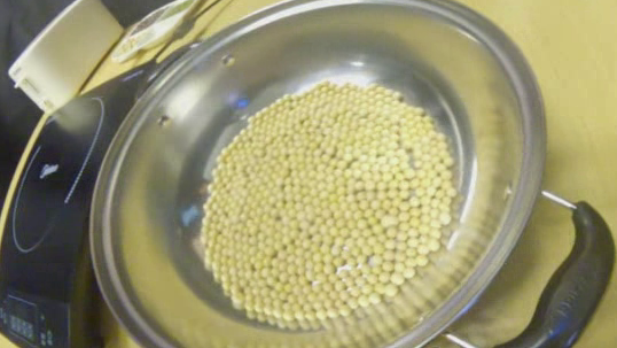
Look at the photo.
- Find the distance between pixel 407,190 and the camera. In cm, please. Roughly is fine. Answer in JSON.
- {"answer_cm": 22}
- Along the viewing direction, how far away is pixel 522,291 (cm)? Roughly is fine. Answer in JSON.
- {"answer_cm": 16}
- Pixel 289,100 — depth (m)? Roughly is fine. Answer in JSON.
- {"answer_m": 0.30}
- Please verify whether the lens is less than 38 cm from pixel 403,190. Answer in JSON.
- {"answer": true}
